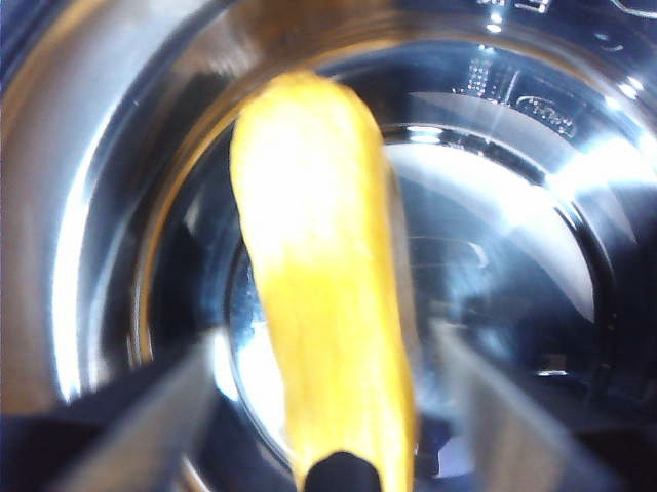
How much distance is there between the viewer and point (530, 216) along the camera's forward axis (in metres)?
0.17

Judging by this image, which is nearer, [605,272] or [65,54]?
[65,54]

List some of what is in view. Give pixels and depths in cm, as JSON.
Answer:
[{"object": "shiny steel bowl", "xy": [513, 205], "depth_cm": 16.7}, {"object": "yellow corn", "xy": [319, 288], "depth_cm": 9.9}]

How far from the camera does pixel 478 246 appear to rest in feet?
0.55

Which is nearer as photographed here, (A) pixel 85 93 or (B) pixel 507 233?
(A) pixel 85 93

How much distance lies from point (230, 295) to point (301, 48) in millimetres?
85

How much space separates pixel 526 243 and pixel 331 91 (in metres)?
0.10

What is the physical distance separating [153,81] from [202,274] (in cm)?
6.2

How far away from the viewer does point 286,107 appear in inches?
4.29

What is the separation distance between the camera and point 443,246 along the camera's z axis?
0.17 m

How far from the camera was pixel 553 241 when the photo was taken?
0.16 meters

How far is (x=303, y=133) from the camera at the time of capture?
10.7 centimetres

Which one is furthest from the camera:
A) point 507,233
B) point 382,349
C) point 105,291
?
point 507,233

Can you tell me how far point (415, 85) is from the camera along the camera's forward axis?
160 mm

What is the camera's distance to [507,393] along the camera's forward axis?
0.08m

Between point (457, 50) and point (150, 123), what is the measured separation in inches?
3.87

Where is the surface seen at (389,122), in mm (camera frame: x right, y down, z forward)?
(19, -44, 168)

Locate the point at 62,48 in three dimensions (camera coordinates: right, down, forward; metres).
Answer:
(-0.064, -0.046, 0.108)
